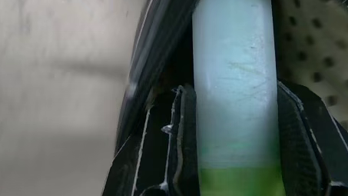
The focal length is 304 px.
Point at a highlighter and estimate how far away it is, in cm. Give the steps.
Location: (233, 60)
Endpoints: (196, 99), (277, 94)
Size in pixels = √((277 − 196)² + (99 − 94)²) = 81 px
Real size ≈ 2.3 cm
Distance from the camera = focal length × real size ÷ size in pixels = 304 × 2.3 ÷ 81 = 8.6 cm
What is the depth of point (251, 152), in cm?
8.1
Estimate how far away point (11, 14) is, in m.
0.145
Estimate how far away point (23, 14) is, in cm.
14.9
